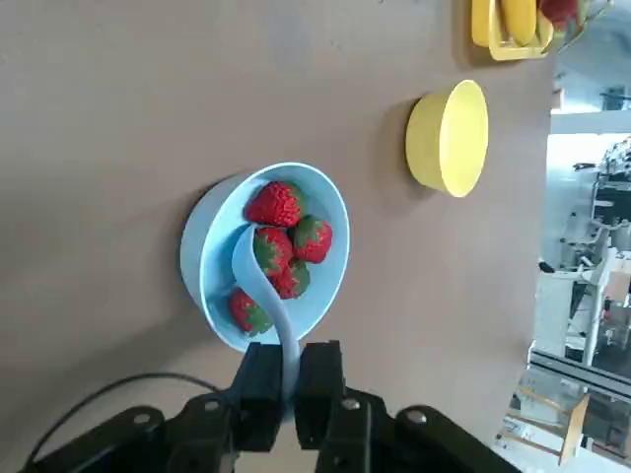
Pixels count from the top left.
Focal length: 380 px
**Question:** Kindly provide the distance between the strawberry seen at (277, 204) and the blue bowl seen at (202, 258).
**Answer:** 6.6 centimeters

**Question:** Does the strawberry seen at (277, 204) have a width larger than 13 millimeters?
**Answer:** Yes

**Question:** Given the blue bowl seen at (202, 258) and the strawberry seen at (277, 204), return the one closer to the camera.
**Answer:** The blue bowl

